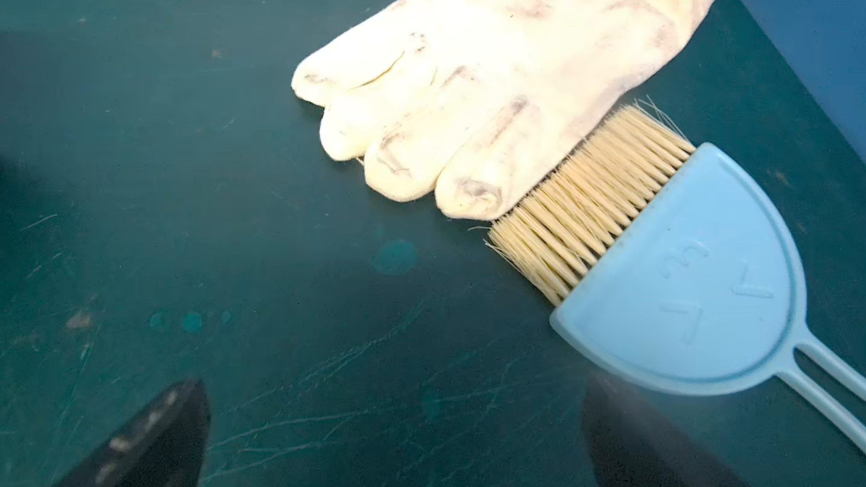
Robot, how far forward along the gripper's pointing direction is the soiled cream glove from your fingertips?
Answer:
188 millimetres
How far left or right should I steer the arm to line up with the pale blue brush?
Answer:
121 millimetres right
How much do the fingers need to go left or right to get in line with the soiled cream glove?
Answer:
60 millimetres right
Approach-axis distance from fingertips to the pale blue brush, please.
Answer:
71 millimetres
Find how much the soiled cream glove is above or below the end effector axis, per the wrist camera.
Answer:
47 millimetres up
